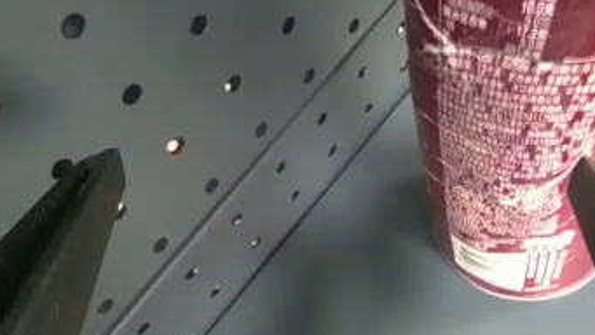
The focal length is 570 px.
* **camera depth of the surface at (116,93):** 14 centimeters
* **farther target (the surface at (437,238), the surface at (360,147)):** the surface at (360,147)
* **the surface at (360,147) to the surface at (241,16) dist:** 11 centimeters
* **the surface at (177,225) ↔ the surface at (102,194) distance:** 7 centimeters
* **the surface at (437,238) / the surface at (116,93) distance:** 13 centimeters
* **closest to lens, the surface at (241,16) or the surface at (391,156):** the surface at (241,16)
